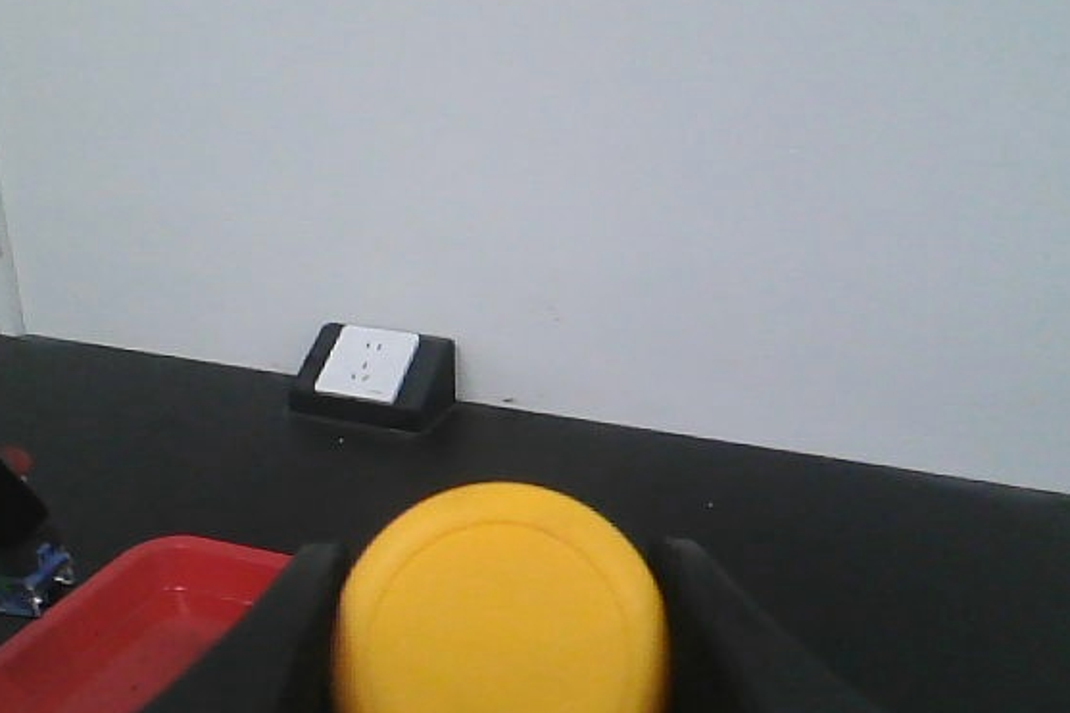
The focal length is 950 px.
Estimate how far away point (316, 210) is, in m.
0.976
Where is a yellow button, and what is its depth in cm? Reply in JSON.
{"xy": [504, 635], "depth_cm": 9.4}
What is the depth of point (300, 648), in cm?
9.1
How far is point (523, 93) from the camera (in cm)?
85.6
